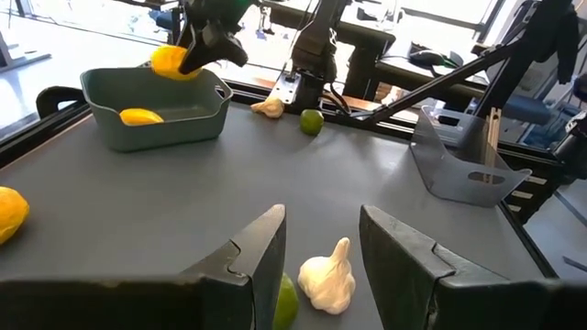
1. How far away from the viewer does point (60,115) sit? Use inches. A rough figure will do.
19 in.
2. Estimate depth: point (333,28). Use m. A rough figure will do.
0.56 m.
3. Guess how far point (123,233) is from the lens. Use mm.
327 mm.
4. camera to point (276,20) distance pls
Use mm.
1011 mm.
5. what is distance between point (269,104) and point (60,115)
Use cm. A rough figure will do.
35 cm.
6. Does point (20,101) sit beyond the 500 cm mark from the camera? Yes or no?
No.
